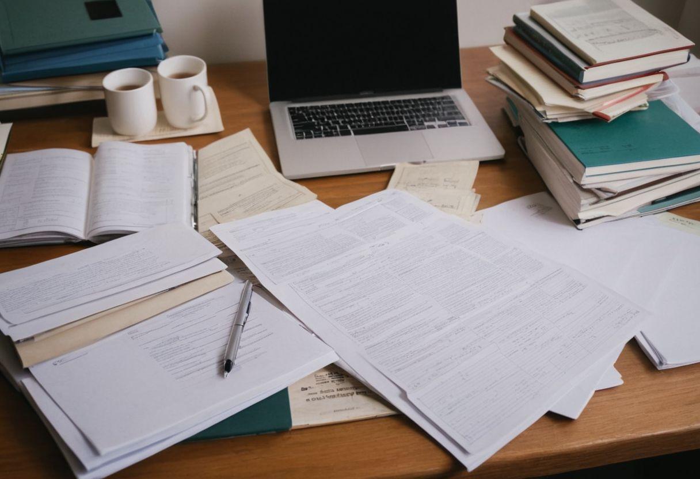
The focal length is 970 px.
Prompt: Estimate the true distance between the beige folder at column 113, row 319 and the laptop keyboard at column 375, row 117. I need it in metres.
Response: About 0.545m.

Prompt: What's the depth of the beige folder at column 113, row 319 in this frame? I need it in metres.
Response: About 1.008m.

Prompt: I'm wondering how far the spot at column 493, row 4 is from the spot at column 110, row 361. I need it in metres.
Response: About 0.979m.

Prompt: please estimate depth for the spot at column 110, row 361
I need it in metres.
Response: About 0.971m.

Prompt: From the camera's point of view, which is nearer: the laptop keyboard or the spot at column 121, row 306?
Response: The spot at column 121, row 306.

